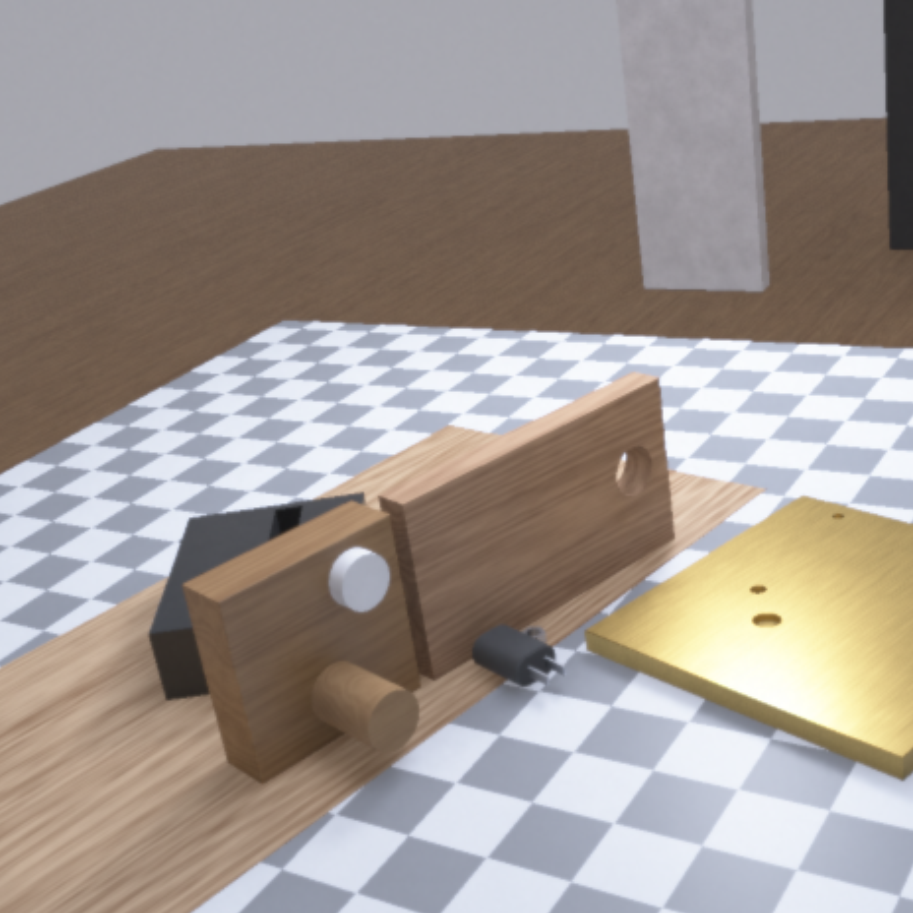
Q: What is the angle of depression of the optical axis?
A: 23 degrees
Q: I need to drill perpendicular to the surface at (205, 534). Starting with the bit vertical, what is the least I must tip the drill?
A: 0 degrees
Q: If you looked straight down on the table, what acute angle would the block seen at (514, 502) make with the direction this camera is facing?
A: 52 degrees
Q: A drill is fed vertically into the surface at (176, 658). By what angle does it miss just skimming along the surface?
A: 0 degrees
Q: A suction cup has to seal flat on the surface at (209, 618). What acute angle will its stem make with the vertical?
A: 90 degrees
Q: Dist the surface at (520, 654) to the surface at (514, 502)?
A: 4 in
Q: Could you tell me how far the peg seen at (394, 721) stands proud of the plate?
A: 2 in
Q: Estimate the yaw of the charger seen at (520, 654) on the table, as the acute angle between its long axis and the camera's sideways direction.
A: 50 degrees
